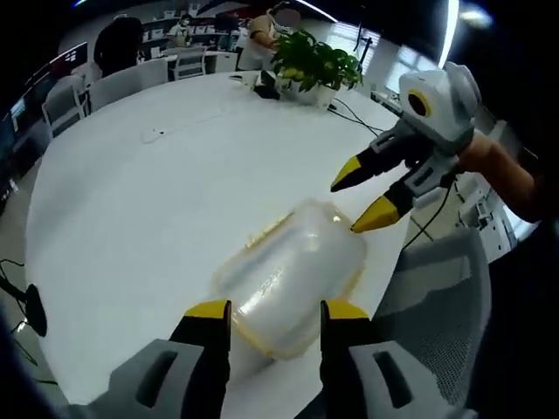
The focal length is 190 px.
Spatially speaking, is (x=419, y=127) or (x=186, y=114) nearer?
(x=419, y=127)

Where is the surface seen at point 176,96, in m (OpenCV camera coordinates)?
(-0.389, -0.463, 0.532)

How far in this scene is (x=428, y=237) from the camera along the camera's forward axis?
5.306 ft

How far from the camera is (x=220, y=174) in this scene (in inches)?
12.69

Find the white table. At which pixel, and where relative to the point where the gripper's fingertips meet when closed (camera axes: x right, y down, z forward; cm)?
(157, 201), offset (-19.3, -7.4, 13.5)

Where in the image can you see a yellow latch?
(266, 232)

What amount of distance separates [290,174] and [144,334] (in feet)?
1.197

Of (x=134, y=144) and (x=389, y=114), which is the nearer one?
(x=134, y=144)

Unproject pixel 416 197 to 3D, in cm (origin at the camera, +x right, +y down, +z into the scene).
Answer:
(12.2, -1.6, 12.8)

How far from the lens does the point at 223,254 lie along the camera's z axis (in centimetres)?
23.6

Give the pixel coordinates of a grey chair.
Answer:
(437,288)

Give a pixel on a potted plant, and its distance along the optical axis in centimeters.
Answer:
(314, 61), 49.3 centimeters

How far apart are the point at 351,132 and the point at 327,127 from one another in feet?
0.361

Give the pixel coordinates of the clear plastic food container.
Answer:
(288,276)

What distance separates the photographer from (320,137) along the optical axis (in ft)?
1.619

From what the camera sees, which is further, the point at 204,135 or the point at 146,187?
the point at 204,135

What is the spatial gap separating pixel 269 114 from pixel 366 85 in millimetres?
3993

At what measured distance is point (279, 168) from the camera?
0.364 m

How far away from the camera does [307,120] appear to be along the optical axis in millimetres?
552

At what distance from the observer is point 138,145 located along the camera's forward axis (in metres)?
0.329

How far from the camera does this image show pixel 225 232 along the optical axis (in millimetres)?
256

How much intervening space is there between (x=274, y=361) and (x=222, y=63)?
361.7cm
